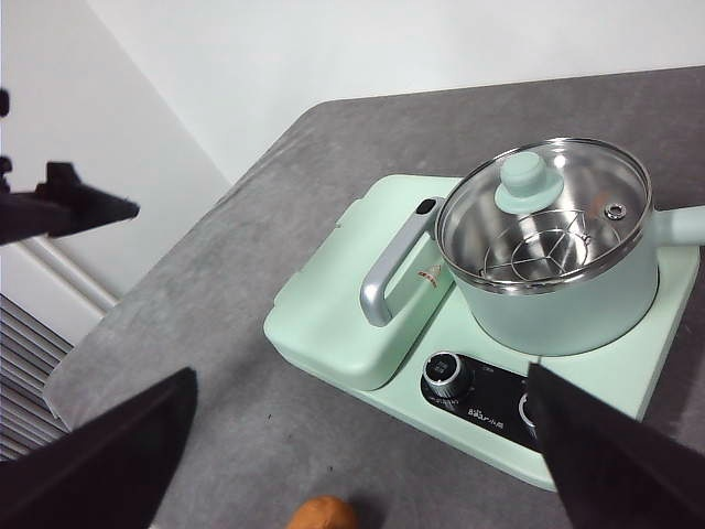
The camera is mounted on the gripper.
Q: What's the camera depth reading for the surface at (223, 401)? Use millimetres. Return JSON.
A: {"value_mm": 601}
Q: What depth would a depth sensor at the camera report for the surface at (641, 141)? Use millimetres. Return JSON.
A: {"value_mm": 580}
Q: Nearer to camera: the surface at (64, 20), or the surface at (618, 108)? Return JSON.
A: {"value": "surface at (618, 108)"}
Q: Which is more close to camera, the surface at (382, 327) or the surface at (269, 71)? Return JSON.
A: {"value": "surface at (382, 327)"}
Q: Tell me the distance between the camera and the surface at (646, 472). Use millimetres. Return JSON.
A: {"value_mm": 77}
